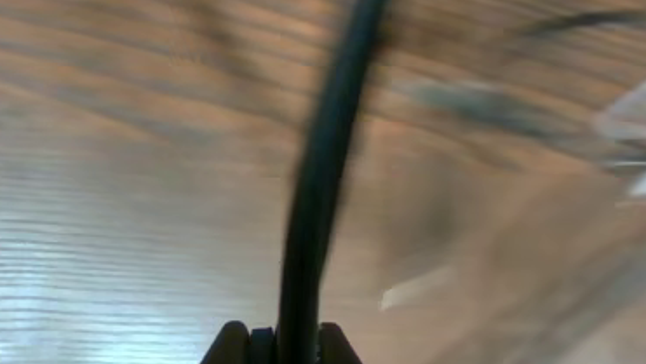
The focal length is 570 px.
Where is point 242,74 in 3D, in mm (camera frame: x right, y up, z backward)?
(-37, 50, -257)

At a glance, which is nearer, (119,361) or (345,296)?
(119,361)

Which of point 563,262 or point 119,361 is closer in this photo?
point 119,361

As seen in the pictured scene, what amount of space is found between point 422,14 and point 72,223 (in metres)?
0.196

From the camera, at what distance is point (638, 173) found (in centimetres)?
36.9

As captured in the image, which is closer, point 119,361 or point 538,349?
point 119,361

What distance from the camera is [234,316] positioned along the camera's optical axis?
0.279 metres

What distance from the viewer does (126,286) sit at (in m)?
0.255

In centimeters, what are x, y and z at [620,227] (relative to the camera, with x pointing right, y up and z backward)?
(18.7, -2.8, -37.2)

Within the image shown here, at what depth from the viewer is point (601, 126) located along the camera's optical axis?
0.349 m

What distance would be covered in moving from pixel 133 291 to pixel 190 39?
11.8cm

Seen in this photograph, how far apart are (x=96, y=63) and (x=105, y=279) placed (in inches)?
3.78

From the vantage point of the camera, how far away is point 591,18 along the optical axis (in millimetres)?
331

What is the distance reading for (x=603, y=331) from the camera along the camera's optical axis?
1.261 ft

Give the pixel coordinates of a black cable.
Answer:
(323, 141)

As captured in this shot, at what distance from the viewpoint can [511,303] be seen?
1.142ft

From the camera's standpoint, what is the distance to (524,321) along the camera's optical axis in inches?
13.98

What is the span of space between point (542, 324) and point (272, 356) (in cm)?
31.8
